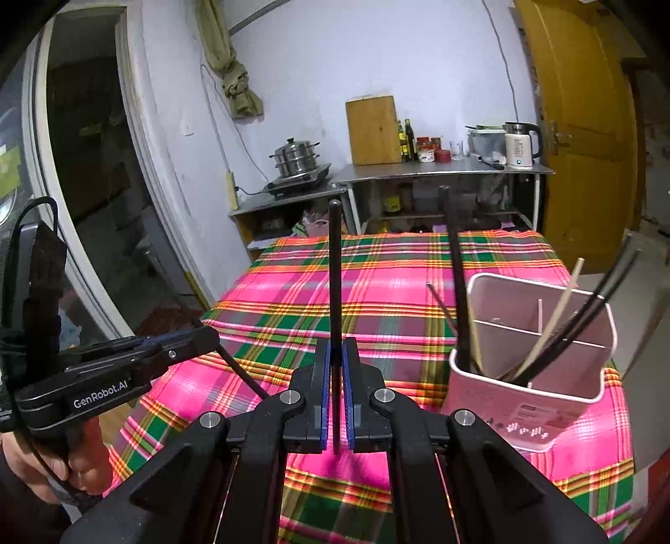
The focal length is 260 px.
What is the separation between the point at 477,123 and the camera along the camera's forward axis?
118.1cm

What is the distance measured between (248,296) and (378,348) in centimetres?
32.0

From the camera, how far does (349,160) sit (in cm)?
156.5

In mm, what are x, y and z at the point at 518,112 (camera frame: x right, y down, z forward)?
(1166, -1057, 1035)

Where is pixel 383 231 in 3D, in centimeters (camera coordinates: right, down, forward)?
(33.6, -32.4, 165.1)

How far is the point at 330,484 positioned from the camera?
0.20 meters

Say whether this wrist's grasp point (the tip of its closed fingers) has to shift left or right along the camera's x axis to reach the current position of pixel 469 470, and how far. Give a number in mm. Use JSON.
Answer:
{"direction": "right", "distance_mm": 35}

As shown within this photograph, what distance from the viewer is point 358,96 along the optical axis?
1303 mm

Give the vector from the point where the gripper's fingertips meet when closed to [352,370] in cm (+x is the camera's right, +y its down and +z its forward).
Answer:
(0.7, -0.1, -3.2)

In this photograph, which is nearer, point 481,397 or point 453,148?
point 481,397

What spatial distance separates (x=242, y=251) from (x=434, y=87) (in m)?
1.60

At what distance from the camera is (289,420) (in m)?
0.07

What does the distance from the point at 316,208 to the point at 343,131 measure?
584mm

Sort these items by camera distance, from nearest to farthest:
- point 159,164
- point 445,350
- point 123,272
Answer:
point 445,350, point 159,164, point 123,272

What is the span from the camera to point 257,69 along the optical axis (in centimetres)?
127.7

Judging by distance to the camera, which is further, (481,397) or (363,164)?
(363,164)

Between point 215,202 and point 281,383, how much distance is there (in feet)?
4.25

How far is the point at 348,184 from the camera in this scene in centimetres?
123.1

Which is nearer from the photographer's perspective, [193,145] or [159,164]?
[159,164]

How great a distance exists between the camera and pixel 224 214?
139.8cm

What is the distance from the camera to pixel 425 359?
313 millimetres

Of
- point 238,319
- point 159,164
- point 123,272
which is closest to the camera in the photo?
point 238,319

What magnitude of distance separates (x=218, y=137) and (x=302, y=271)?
1.25 m

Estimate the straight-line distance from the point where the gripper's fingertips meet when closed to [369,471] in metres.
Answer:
0.18

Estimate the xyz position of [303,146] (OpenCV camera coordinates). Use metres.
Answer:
(-0.164, -0.762, 1.314)

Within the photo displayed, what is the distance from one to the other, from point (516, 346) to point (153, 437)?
48.1 cm

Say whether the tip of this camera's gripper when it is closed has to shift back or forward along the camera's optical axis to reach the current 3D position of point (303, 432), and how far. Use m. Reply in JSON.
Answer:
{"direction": "back", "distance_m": 0.062}
